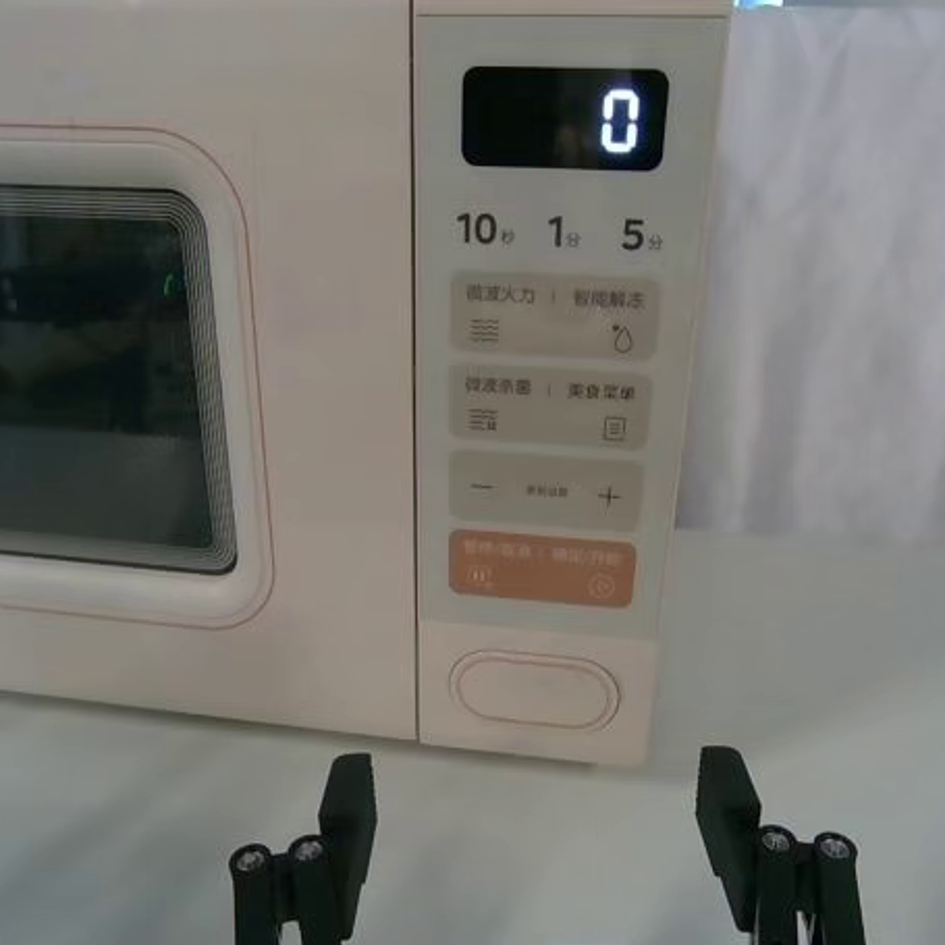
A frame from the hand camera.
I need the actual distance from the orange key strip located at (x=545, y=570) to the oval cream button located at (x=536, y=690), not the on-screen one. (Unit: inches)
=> Roughly 1.8 inches.
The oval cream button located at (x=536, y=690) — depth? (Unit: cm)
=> Roughly 27.8 centimetres.
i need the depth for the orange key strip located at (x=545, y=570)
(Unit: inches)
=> Roughly 10.2 inches.
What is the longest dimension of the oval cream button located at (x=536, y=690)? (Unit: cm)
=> Roughly 5.8 centimetres.
